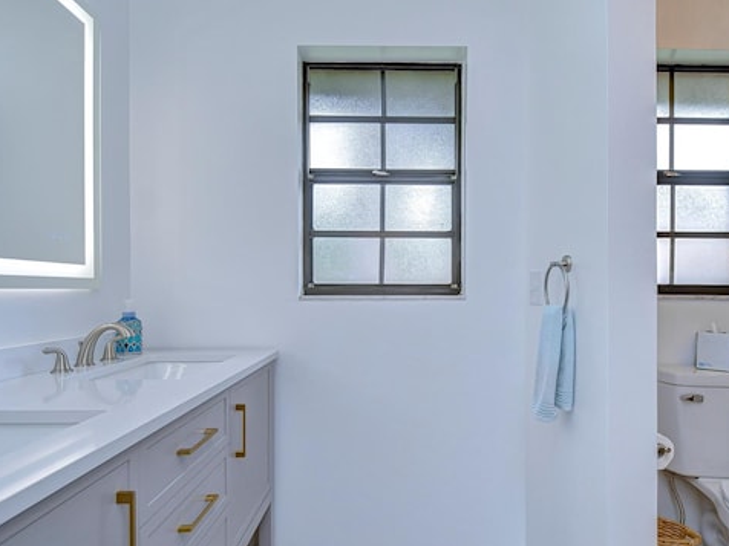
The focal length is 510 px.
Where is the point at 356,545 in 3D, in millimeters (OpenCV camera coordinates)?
(-30, 1092, 1999)

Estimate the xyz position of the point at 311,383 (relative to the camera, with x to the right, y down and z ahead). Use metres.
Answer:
(-0.21, 0.44, 2.03)

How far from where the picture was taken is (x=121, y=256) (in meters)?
2.05

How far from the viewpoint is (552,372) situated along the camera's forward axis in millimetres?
1461

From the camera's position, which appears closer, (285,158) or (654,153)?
(654,153)

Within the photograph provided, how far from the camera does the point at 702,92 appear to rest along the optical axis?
6.49 feet

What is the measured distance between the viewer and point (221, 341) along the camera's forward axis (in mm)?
2058

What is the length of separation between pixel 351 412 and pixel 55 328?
105 cm

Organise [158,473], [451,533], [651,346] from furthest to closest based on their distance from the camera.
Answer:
1. [451,533]
2. [651,346]
3. [158,473]

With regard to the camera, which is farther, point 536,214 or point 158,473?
point 536,214

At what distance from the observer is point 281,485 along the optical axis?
2.02 meters

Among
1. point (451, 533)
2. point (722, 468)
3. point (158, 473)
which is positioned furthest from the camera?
point (451, 533)

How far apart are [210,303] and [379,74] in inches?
46.6

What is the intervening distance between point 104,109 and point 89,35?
24 cm

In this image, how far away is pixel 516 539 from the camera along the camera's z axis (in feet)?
6.41

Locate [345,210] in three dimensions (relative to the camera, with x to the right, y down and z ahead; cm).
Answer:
(-8, -26, 216)

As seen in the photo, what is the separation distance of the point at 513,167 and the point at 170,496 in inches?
64.0

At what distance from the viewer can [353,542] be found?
2.00 meters

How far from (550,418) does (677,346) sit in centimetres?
81

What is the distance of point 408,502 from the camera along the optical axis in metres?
1.99

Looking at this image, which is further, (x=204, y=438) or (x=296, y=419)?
(x=296, y=419)

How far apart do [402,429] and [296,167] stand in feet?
3.71

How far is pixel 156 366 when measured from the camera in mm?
1807
